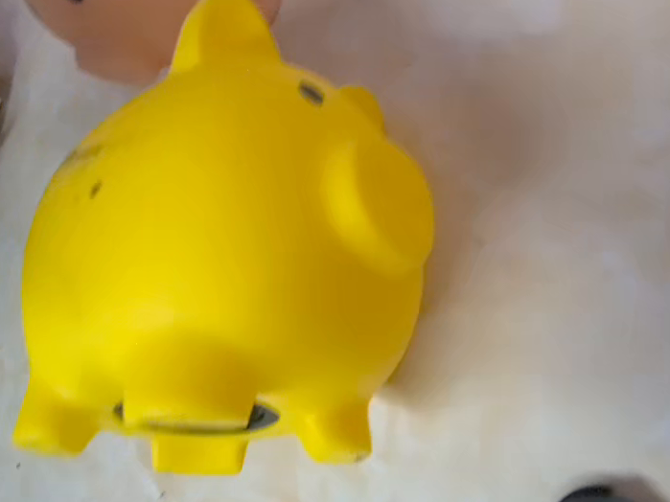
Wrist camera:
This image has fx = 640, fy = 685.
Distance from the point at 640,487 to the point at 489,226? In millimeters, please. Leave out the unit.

73

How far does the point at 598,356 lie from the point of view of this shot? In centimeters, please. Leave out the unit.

17.2

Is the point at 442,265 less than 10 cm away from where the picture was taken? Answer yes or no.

no

